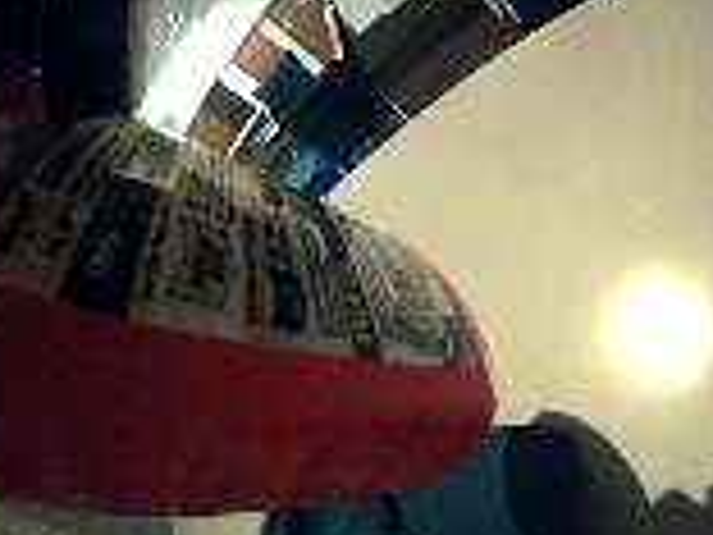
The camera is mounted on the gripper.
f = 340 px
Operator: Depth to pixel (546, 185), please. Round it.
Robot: Roughly 1 ft from the viewpoint.
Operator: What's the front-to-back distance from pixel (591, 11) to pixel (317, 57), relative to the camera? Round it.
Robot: My estimate is 17 ft.
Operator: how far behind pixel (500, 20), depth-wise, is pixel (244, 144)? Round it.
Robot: I'd say 10 ft.
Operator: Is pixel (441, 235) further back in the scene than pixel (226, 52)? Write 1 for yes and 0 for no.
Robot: 0
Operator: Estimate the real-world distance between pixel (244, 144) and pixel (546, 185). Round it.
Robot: Around 20 ft.
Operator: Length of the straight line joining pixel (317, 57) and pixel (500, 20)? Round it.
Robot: I'd say 13 ft.
